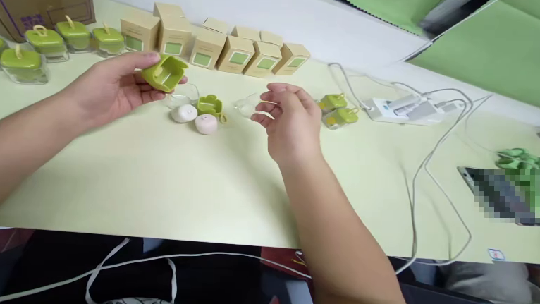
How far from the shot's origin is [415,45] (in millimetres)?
640

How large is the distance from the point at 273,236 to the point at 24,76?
18.06 inches

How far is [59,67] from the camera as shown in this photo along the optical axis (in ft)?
0.904

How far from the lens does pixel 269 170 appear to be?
1.239 feet

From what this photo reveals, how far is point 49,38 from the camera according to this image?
247 mm

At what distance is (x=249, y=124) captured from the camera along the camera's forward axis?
0.404 meters

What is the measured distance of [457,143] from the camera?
73.0 cm

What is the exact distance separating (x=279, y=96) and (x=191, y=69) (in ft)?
0.817

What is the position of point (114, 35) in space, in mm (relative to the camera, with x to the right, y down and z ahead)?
(-249, -254, 311)

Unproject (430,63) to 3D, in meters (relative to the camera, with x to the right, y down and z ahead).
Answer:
(0.400, -0.307, 0.722)

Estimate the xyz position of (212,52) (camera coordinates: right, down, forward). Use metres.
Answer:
(-0.105, -0.243, 0.397)

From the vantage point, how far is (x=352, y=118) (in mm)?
498

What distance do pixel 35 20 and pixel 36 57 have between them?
0.112m

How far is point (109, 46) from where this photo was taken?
312 millimetres

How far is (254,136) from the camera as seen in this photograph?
0.394 metres
